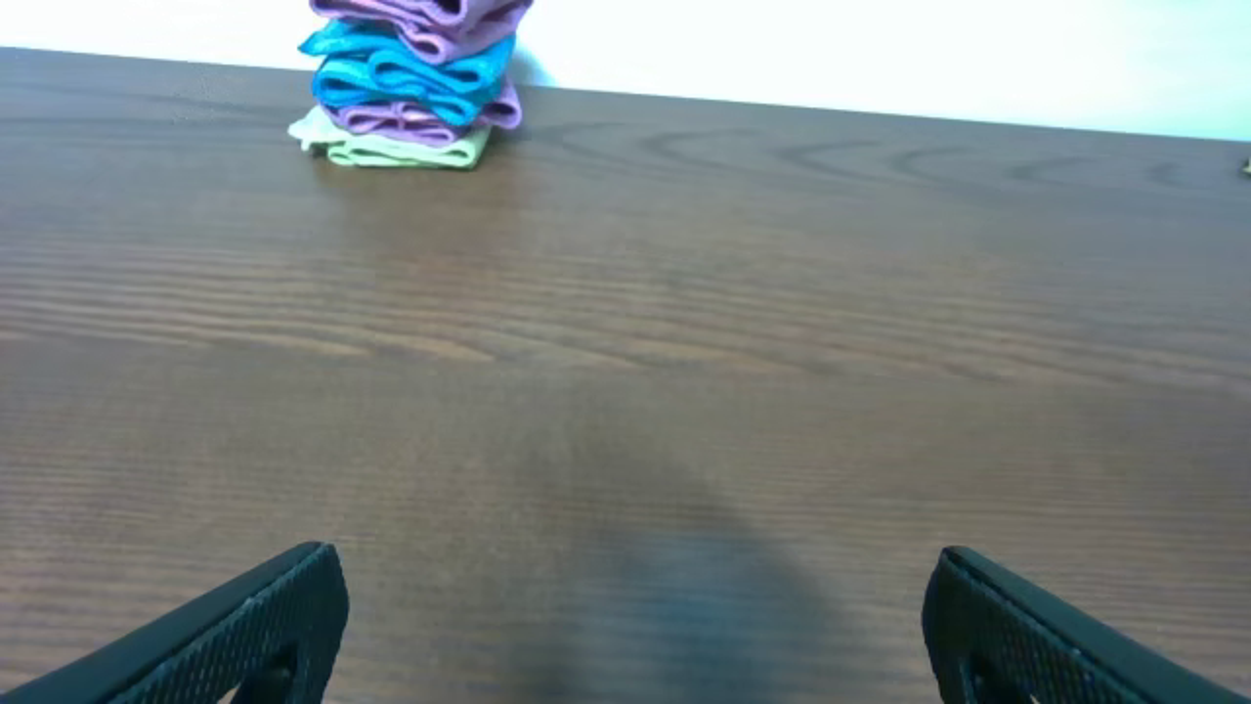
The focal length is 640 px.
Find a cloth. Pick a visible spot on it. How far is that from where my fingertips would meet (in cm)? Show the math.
Where the fingertips would meet: pixel (623, 577), depth ≈ 9.5 cm
Cloth: pixel (354, 149), depth ≈ 43.7 cm
Forward = object depth - fingertip depth = 43.7 - 9.5 = 34.2 cm
Right of the fingertips ≈ -19.0 cm
Down from the fingertips ≈ -17.5 cm
Distance = √(forward² + right² + down²) = √(34.2² + (-19.0)² + (-17.5)²) = 42.9 cm
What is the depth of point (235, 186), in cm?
41.8
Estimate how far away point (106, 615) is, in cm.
21.7
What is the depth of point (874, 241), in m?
0.432
